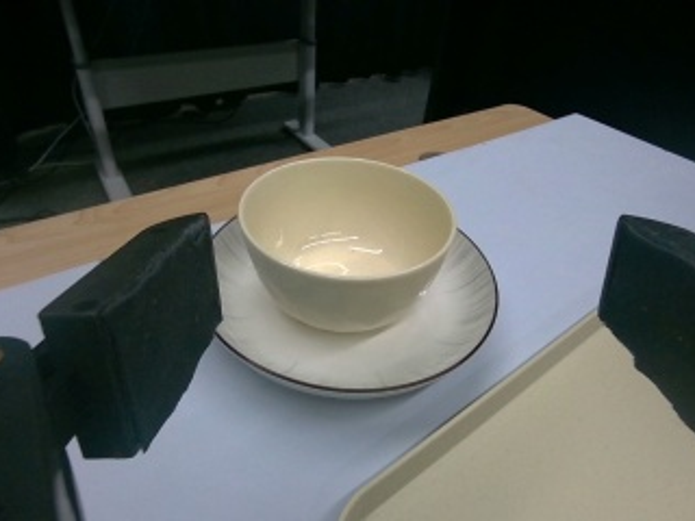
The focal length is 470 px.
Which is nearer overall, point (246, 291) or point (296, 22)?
point (246, 291)

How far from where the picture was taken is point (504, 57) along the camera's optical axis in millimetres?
1235

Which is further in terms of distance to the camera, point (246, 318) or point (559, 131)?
point (559, 131)

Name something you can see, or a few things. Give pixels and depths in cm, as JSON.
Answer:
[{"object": "cream bowl", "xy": [348, 239], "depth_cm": 33.5}, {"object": "dark-rimmed saucer", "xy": [450, 326], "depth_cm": 28.5}]

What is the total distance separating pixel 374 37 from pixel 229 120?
89.8 centimetres

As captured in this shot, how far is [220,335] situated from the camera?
242 millimetres

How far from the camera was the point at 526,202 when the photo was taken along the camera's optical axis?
42.8 cm

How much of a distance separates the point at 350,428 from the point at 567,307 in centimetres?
18.0

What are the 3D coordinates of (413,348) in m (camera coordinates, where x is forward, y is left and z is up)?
(0.274, -0.039, -0.051)

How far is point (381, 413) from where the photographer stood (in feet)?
0.81

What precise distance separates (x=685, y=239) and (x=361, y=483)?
0.598ft

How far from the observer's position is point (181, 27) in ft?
5.59

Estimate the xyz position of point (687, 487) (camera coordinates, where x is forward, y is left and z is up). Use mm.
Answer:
(221, -168, -112)

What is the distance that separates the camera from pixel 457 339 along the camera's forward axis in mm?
272

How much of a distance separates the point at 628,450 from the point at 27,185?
186.5 centimetres

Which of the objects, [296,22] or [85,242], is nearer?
[85,242]

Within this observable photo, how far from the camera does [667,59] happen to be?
847mm

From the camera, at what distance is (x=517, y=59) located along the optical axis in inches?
47.00
